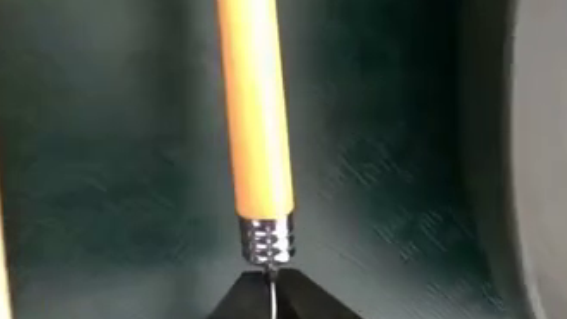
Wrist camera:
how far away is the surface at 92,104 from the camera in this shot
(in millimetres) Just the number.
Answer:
102
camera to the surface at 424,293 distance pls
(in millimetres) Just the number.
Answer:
148
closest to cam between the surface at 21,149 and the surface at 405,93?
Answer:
surface at 21,149
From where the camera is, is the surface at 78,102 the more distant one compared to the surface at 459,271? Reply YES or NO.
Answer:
NO
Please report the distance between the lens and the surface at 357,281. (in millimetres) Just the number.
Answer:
138
